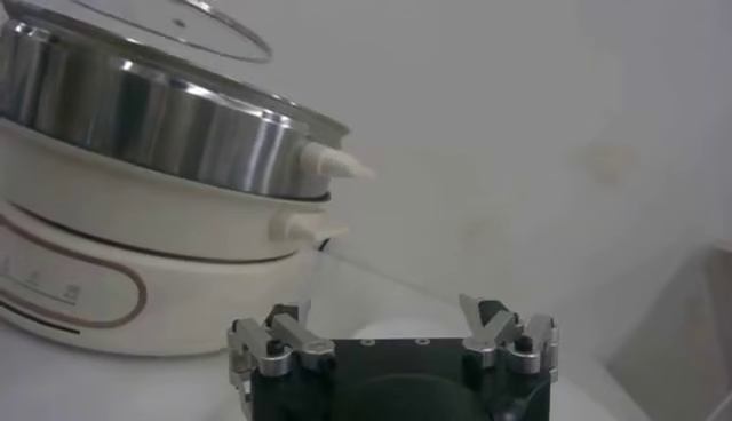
The steamer seen at <149, 126> is at a depth of 0.24m.
The spot at <652, 149> appears at a camera distance of 0.60m.
The camera sees the spot at <82, 127> at a depth of 0.24m.
The depth at the spot at <233, 237> is 0.29m.
